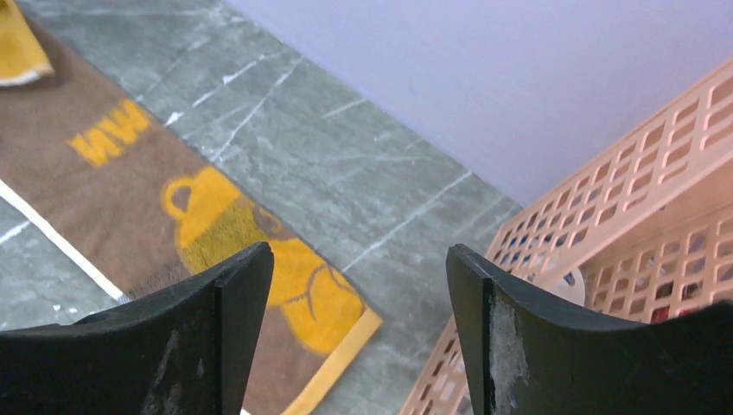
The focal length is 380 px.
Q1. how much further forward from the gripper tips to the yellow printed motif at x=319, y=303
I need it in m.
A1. I'd say 0.058 m.

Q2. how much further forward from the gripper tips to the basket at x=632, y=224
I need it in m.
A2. I'd say 0.034 m.

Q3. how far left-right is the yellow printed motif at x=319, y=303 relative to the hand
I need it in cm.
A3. My estimate is 4.0 cm to the left.

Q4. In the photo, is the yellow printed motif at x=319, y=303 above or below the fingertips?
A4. The yellow printed motif at x=319, y=303 appears below the fingertips in the photo.

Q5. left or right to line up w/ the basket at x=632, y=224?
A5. Right, judging by the image.

